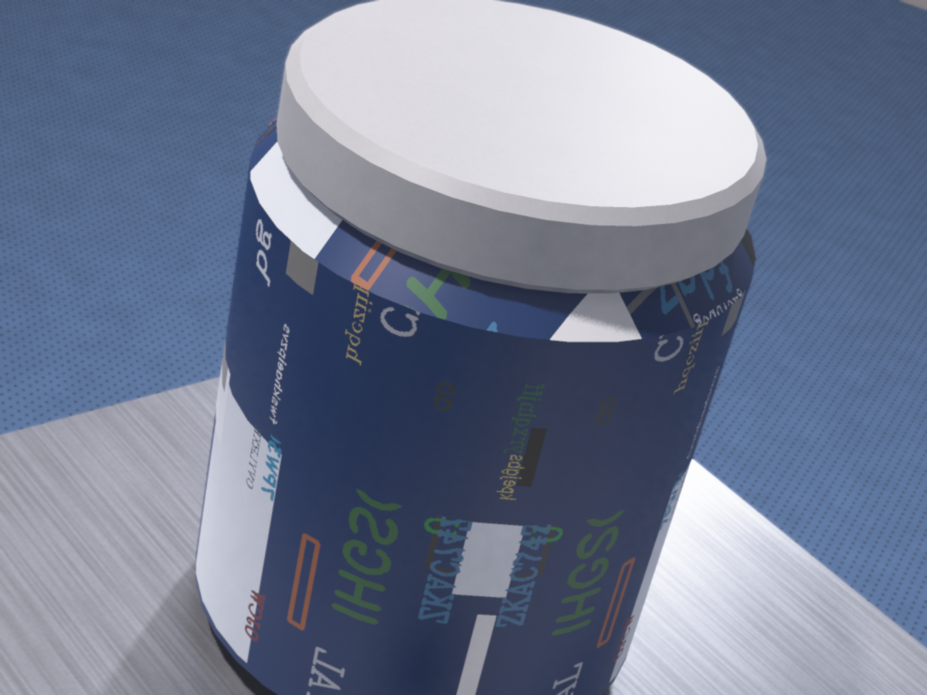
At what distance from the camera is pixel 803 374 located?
9.738 feet

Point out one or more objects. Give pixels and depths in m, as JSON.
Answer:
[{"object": "jar", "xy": [468, 350], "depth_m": 0.249}]

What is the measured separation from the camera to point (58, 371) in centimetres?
255.2

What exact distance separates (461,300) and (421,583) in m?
0.052

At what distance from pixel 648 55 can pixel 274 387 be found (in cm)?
8.9

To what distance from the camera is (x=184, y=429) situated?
36.5 centimetres

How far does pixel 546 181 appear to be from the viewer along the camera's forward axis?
0.246 meters

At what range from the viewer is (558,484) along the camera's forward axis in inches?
10.42

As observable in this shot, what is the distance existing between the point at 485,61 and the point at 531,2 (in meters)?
4.050

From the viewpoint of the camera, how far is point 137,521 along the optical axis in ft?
1.106

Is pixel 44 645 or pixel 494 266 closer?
pixel 494 266

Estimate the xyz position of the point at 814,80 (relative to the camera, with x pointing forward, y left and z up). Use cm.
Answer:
(416.7, -87.2, 66.3)

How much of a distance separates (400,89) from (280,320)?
0.041 metres

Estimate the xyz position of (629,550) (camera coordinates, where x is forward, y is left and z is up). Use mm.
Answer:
(285, -28, -35)

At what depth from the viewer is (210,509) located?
30.3 centimetres

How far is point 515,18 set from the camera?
0.298m

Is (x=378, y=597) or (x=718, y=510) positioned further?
(x=718, y=510)
